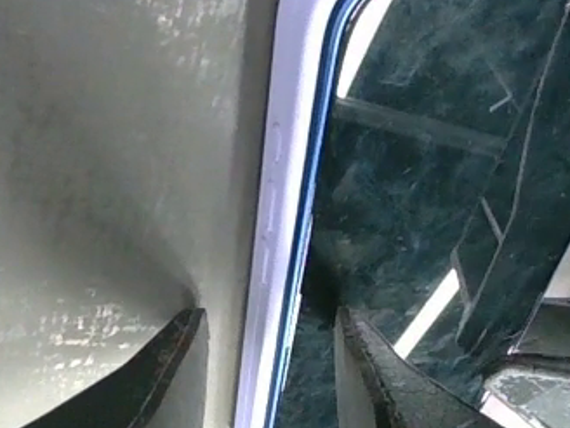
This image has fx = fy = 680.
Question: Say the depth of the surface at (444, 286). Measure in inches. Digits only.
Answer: 6.1

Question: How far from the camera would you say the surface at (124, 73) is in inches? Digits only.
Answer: 4.1

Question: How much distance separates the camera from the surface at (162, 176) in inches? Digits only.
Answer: 4.8

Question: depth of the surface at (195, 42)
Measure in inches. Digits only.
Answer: 4.2

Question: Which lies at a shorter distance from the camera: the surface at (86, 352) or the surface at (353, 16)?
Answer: surface at (353, 16)

